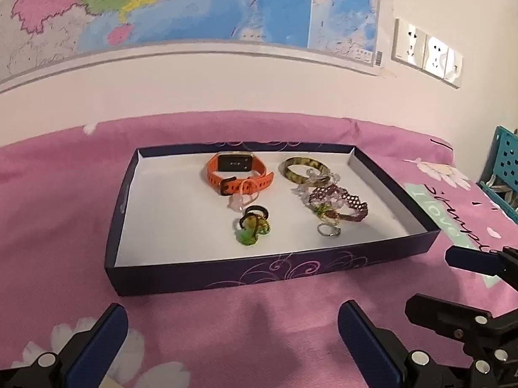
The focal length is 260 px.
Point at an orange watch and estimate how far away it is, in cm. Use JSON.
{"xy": [232, 161], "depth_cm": 30.3}
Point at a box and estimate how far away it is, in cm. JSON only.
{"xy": [171, 239], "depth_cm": 22.3}
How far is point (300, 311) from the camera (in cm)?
17.6
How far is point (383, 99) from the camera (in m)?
0.39
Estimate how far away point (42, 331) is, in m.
0.14
